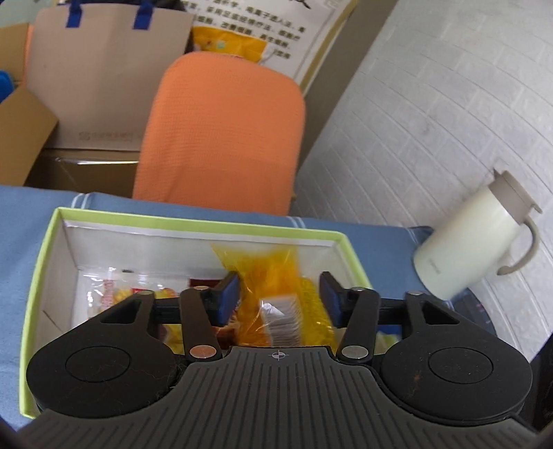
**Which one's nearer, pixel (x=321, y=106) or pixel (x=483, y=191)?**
pixel (x=483, y=191)

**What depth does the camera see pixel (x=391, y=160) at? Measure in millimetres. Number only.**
691

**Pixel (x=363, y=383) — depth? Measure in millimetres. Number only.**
48

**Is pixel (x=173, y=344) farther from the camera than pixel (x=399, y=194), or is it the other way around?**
pixel (x=399, y=194)

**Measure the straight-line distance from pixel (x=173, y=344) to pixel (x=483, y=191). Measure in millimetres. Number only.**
498

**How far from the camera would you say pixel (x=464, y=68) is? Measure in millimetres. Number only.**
454

